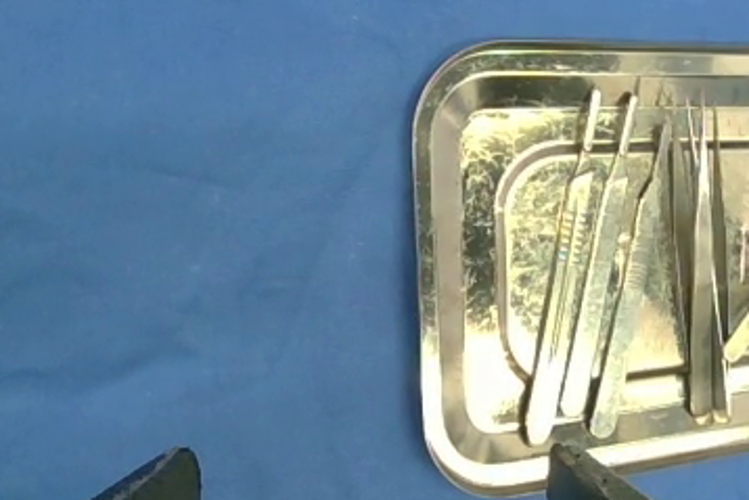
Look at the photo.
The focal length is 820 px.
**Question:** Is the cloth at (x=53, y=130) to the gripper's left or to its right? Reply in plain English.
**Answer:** Left, judging by the image.

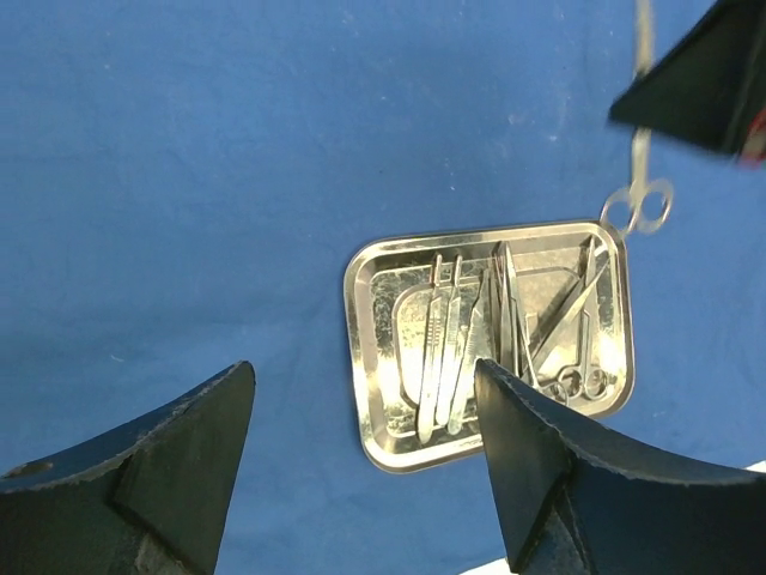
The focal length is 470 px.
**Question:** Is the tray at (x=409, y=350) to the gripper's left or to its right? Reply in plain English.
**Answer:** Right, judging by the image.

